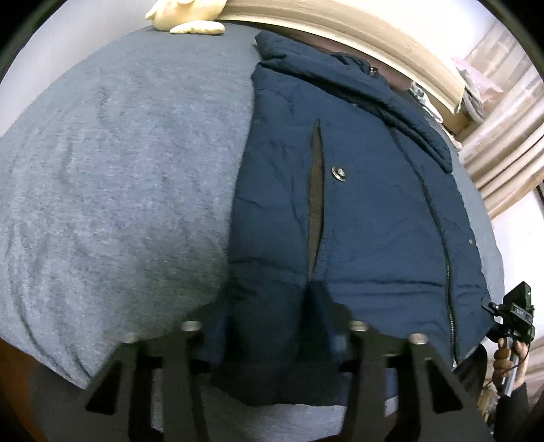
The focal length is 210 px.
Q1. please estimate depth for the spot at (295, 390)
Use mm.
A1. 81 mm.

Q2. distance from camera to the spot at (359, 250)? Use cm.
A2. 13.5 cm.

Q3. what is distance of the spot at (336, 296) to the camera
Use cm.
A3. 12.1 cm.

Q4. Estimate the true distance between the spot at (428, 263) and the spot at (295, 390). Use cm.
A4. 15.6 cm.

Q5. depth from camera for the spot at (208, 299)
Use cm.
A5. 10.7 cm.

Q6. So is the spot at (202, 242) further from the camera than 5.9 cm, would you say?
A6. Yep.

